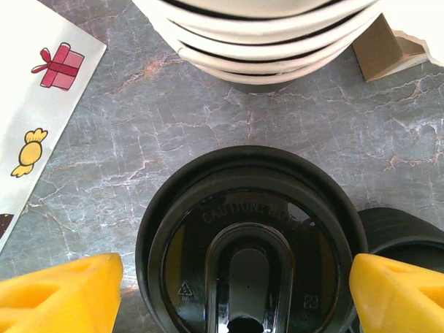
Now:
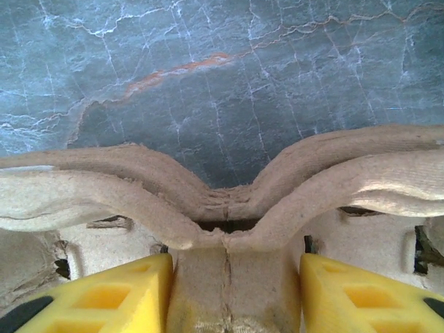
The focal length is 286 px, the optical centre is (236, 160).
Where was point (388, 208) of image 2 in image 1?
out of view
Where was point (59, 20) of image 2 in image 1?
[76, 254]
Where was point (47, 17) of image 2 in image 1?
[69, 252]
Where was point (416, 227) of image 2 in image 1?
out of view
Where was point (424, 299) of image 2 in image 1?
on the gripper
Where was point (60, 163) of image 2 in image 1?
out of view
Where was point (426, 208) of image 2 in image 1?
out of view
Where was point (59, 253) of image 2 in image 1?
out of view
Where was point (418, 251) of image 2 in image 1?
out of view
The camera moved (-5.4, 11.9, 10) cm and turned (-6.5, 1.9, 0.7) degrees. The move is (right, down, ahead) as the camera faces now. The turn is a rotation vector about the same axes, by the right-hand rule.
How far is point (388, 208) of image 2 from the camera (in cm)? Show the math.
In image 1: out of view, so can't triangulate
Depth by eye ≈ 7.4 cm
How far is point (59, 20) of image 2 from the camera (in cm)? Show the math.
In image 1: (76, 254)
Lens distortion: small
With the camera's turn undone = (76, 254) rotated by (6.5, -1.9, -0.7) degrees = (69, 223)
Disparity in y = 223 − 20 = 203 px
Pixels from centre = 223 − 160 = 63 px
Depth = (focal length × move down − pixels from centre × move ahead) ÷ disparity = (286 × 11.9 − 63 × 10) ÷ 203 = (3403.4 − 630) ÷ 203 = 2773.4 ÷ 203 = 13.7 cm
